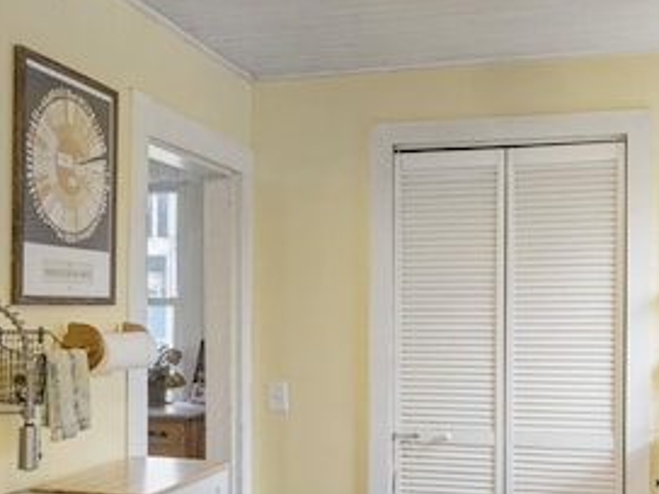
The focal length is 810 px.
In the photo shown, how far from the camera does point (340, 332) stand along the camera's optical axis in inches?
138

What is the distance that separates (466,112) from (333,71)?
23.7 inches

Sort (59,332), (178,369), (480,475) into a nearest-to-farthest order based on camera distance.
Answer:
(59,332)
(480,475)
(178,369)

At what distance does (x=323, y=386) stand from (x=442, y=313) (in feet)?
2.00

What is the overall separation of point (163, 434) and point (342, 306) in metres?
1.42

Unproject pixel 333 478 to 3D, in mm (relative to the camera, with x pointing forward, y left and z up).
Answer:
(3472, -19, -1006)

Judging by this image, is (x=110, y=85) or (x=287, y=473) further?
(x=287, y=473)

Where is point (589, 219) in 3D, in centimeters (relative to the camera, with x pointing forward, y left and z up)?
(321, -104, 11)

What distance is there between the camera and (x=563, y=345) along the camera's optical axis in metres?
3.20

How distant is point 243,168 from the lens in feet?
11.6

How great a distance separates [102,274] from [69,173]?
1.09 feet

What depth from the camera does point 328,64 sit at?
3.45m

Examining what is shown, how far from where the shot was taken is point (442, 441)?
334 cm

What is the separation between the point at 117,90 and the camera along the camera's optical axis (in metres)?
2.67

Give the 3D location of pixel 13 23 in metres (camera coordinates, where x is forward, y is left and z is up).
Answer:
(2.20, 0.81, 0.57)

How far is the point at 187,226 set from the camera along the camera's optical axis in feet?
16.9

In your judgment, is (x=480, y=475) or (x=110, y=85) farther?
(x=480, y=475)

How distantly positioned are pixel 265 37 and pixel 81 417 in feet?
5.60

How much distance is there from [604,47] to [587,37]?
0.46 ft

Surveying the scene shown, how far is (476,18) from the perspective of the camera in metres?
2.89

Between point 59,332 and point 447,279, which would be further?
point 447,279

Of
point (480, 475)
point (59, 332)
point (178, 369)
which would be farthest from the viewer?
point (178, 369)

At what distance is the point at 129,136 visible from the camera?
2.71m
